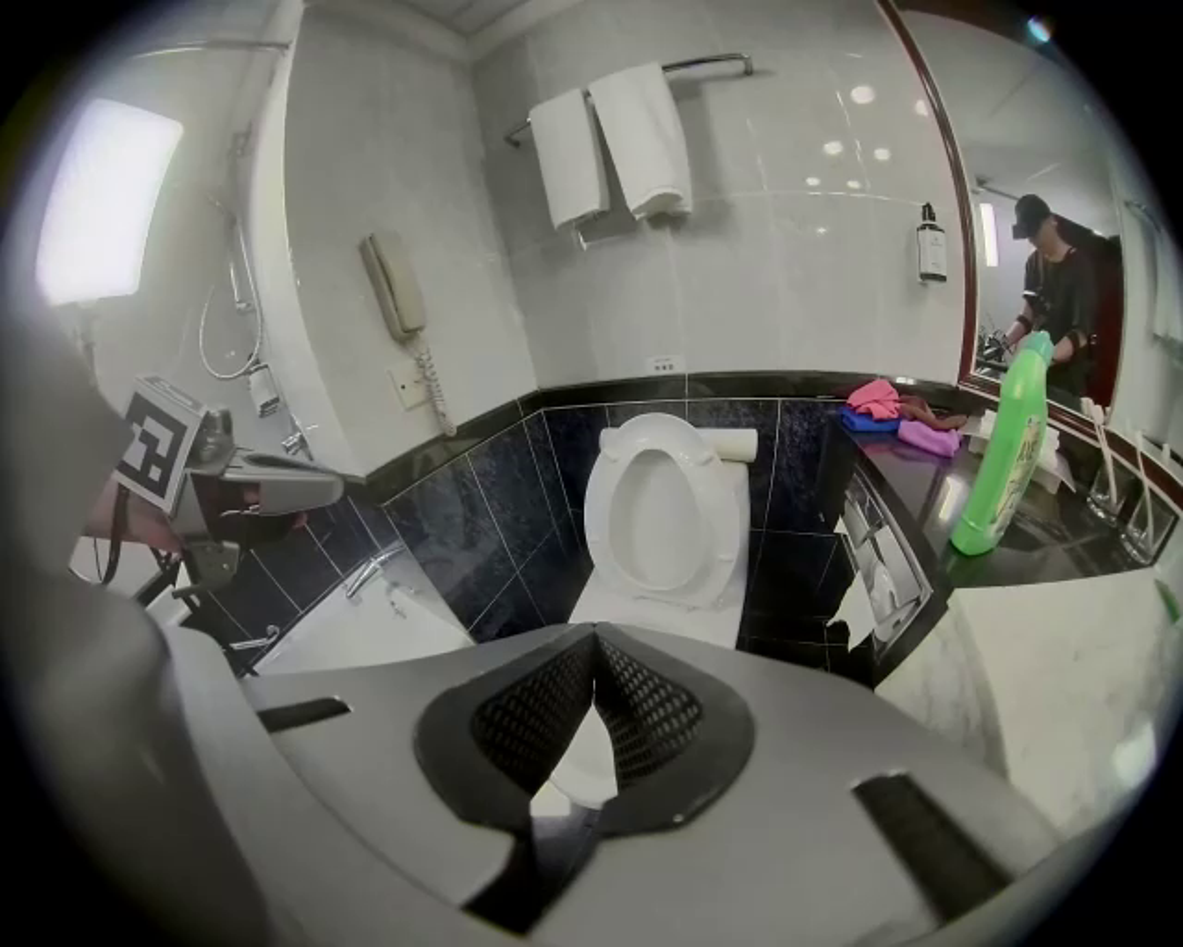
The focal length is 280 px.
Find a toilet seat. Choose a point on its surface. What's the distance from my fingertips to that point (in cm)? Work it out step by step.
Where the fingertips would meet: at (576, 607), depth ≈ 10.7 cm
Toilet seat: at (662, 524), depth ≈ 62.0 cm
Ahead = object depth - fingertip depth = 62.0 - 10.7 = 51.3 cm
Right of the fingertips ≈ 16.5 cm
Down from the fingertips ≈ 5.6 cm
Total distance = √(ahead² + right² + down²) = √(51.3² + 16.5² + 5.6²) = 54.2 cm
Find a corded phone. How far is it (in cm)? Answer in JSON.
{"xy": [383, 254], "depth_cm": 33.9}
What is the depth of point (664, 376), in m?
0.674
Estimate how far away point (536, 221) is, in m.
0.575
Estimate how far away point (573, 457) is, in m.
0.938
